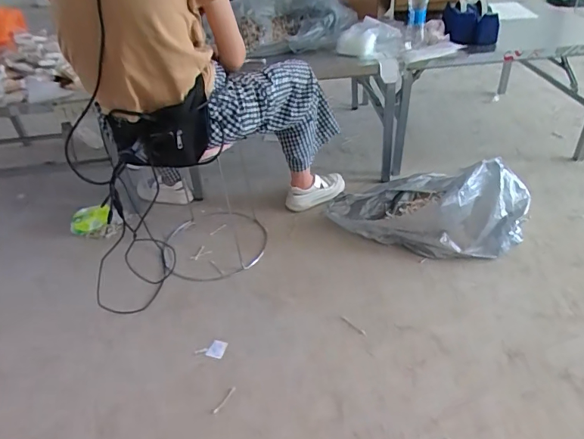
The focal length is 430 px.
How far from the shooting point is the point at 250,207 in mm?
1616

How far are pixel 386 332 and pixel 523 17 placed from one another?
149.5cm

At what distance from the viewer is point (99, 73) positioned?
909mm

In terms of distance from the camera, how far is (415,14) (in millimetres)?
1382

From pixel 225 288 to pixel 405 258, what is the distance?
555mm

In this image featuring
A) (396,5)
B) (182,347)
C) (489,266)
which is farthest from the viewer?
(396,5)

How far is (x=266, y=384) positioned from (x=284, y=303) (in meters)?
0.241

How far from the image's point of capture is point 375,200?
1.462 meters

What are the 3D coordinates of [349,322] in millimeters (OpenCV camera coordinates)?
(152, 271, 1132)

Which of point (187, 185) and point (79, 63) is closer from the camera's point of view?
point (79, 63)

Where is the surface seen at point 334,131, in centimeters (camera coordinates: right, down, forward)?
(14.7, -30.2, 147.9)

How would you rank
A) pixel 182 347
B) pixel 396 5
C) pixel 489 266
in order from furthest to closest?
pixel 396 5 → pixel 489 266 → pixel 182 347

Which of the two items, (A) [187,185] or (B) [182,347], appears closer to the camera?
(B) [182,347]

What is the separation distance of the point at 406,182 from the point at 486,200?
27.5cm

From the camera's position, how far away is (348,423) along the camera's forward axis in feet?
3.107

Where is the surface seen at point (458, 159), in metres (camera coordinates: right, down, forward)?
(0.704, -0.254, 1.819)

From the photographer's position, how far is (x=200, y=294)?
1.280 metres

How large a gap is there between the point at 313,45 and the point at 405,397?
1139 millimetres

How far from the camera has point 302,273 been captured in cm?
127.2

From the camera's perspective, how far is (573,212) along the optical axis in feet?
4.696

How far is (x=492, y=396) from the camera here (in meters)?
0.956

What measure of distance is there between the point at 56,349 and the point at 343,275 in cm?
80.3

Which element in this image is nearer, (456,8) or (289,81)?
(289,81)
